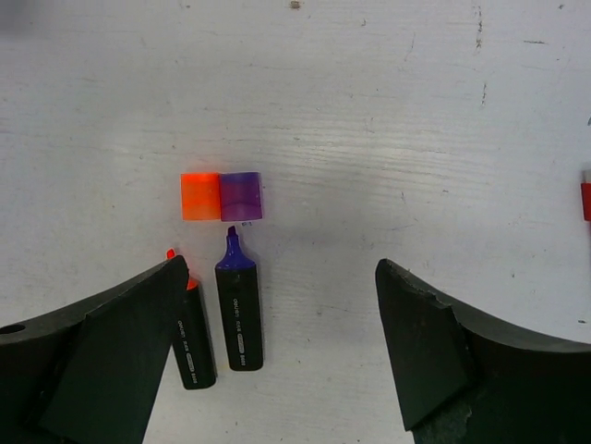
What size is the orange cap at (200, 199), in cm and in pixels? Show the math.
Physical size ≈ 3.0 cm
Endpoints: (199, 173), (201, 219)
Size in the image = √((201 - 199)² + (219 - 173)²) = 46 px
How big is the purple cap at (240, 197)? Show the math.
Physical size ≈ 3.0 cm
Endpoints: (239, 173), (241, 220)
Size in the image = √((241 - 239)² + (220 - 173)²) = 47 px
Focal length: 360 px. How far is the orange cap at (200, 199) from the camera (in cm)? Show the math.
Distance = focal length × physical size / size in the image = 360 × 3.0 / 46 = 23.5 cm
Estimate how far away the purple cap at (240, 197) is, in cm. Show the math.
Distance = focal length × physical size / size in the image = 360 × 3.0 / 47 = 23.0 cm
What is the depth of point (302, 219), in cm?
24.0
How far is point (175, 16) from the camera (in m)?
0.23
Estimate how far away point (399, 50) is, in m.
0.22
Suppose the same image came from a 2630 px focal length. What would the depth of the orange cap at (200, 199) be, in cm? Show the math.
Distance = focal length × physical size / size in the image = 2630 × 3.0 / 46 = 171.5 cm
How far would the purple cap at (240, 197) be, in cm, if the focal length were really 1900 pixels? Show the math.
Distance = focal length × physical size / size in the image = 1900 × 3.0 / 47 = 121.3 cm
